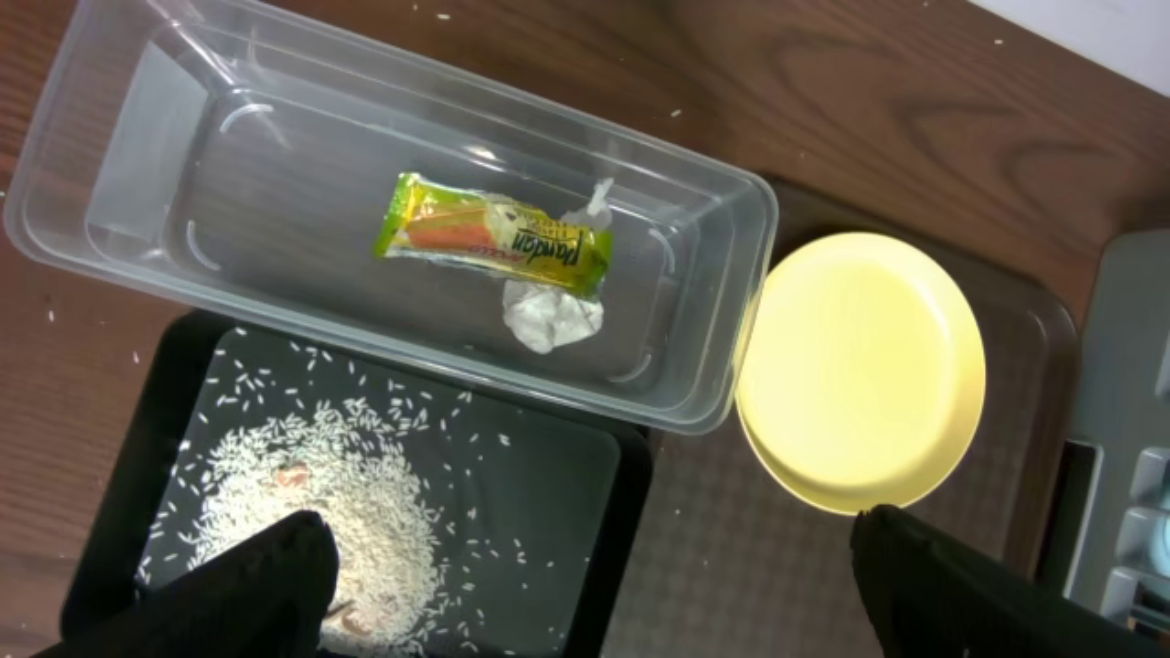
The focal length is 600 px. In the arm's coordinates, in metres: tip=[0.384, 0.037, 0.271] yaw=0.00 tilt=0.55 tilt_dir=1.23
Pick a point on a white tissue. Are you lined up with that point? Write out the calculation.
White tissue: at (551, 318)
Where the gripper would land: (496, 412)
Offset right in the picture: about 0.028 m
Offset up in the picture: about 0.056 m
Picture right, in the arm's axes = (cos(yaw), sin(yaw)) = (cos(0.00), sin(0.00)) = (1.000, 0.000)
Picture up, in the arm's axes = (-sin(yaw), cos(yaw)) = (0.000, 1.000)
Move = offset right * picture right + offset up * picture up = 0.028 * (1.000, 0.000) + 0.056 * (0.000, 1.000) = (0.028, 0.056) m
New position = tip + move = (0.384, 0.037) + (0.028, 0.056) = (0.412, 0.093) m
Distance to move = sqrt(0.028^2 + 0.056^2) = 0.063 m
Lined up (within 0.02 m)? 0.063 >= 0.02, so no
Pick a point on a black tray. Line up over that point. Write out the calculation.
Black tray: at (554, 490)
Where the gripper would land: (496, 412)
Offset right in the picture: about 0.037 m
Offset up in the picture: about -0.049 m
Picture right, in the arm's axes = (cos(yaw), sin(yaw)) = (cos(0.00), sin(0.00)) = (1.000, 0.000)
Picture up, in the arm's axes = (-sin(yaw), cos(yaw)) = (0.000, 1.000)
Move = offset right * picture right + offset up * picture up = 0.037 * (1.000, 0.000) + (-0.049) * (0.000, 1.000) = (0.037, -0.049) m
New position = tip + move = (0.384, 0.037) + (0.037, -0.049) = (0.421, -0.012) m
Distance to move = sqrt(0.037^2 + (-0.049)^2) = 0.061 m
Lined up already (within 0.02 m)? 0.061 >= 0.02, so no
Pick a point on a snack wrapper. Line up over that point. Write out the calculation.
Snack wrapper: at (452, 227)
Where the gripper would land: (496, 412)
Offset right in the picture: about -0.028 m
Offset up in the picture: about 0.107 m
Picture right, in the arm's axes = (cos(yaw), sin(yaw)) = (cos(0.00), sin(0.00)) = (1.000, 0.000)
Picture up, in the arm's axes = (-sin(yaw), cos(yaw)) = (0.000, 1.000)
Move = offset right * picture right + offset up * picture up = -0.028 * (1.000, 0.000) + 0.107 * (0.000, 1.000) = (-0.028, 0.107) m
New position = tip + move = (0.384, 0.037) + (-0.028, 0.107) = (0.356, 0.144) m
Distance to move = sqrt((-0.028)^2 + 0.107^2) = 0.111 m
Lined up already (within 0.02 m)? 0.111 >= 0.02, so no
